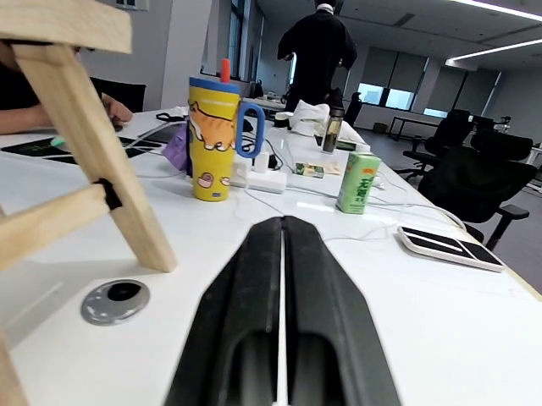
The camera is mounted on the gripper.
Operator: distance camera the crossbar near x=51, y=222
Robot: 0.171 metres
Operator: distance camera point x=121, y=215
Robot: 0.243 metres
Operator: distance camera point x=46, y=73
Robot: 0.163 metres
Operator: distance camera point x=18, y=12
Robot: 0.117 metres
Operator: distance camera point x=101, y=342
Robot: 0.207 metres
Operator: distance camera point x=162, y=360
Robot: 0.202 metres
